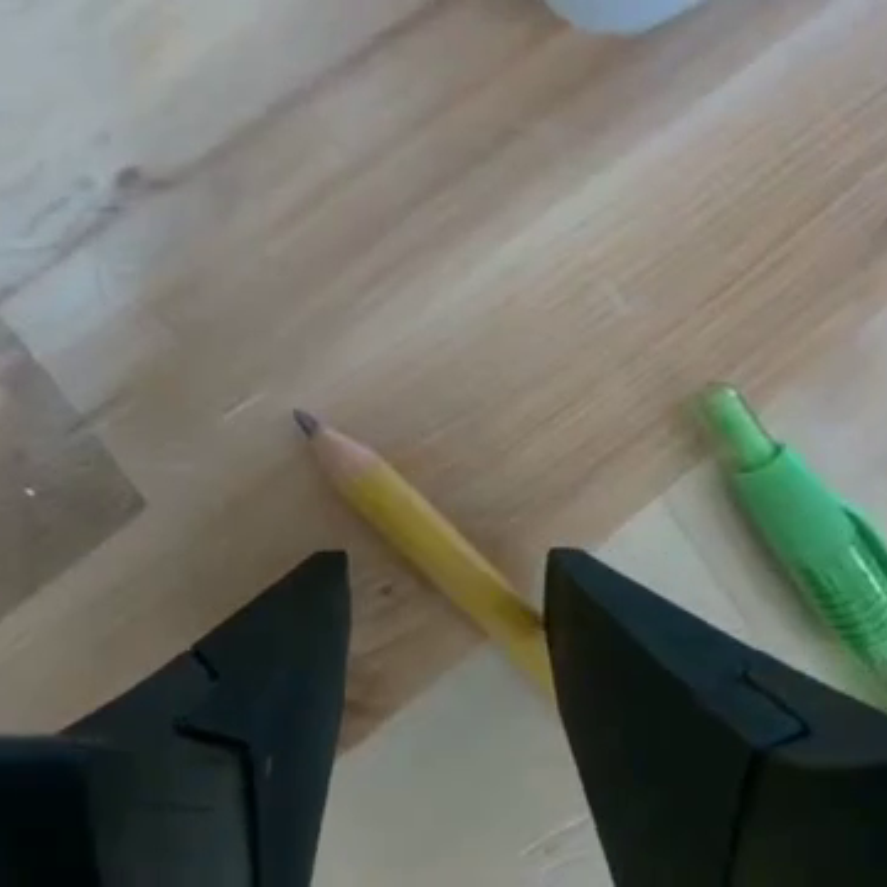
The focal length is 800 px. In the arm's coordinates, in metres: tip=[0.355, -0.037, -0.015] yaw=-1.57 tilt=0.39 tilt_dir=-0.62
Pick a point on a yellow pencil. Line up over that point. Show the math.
Yellow pencil: pixel (410, 533)
Going straight down, the gripper lands at: (451, 591)
Gap right in the image ≈ -0.008 m
Gap up in the image ≈ 0.009 m
Image right, in the arm's axes = (cos(yaw), sin(yaw)) = (cos(-1.57), sin(-1.57)) = (0.001, -1.000)
Image up, in the arm's axes = (-sin(yaw), cos(yaw)) = (1.000, 0.001)
Move = gap right * image right + gap up * image up = -0.008 * (0.001, -1.000) + 0.009 * (1.000, 0.001) = (0.009, 0.008) m
Goal = tip + move = (0.355, -0.037) + (0.009, 0.008) = (0.364, -0.029) m
Length of the move = sqrt(0.009^2 + 0.008^2) = 0.012 m
Lined up before moving (within 0.02 m)? 0.012 < 0.02, so yes
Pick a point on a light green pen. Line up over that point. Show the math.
Light green pen: pixel (829, 580)
Going straight down, the gripper lands at: (451, 591)
Gap right in the image ≈ 0.051 m
Gap up in the image ≈ 0.001 m
Image right, in the arm's axes = (cos(yaw), sin(yaw)) = (cos(-1.57), sin(-1.57)) = (0.001, -1.000)
Image up, in the arm's axes = (-sin(yaw), cos(yaw)) = (1.000, 0.001)
Move = gap right * image right + gap up * image up = 0.051 * (0.001, -1.000) + 0.001 * (1.000, 0.001) = (0.001, -0.051) m
Goal = tip + move = (0.355, -0.037) + (0.001, -0.051) = (0.356, -0.088) m
Length of the move = sqrt(0.001^2 + (-0.051)^2) = 0.051 m
Lined up before moving (within 0.02 m)? 0.051 >= 0.02, so no
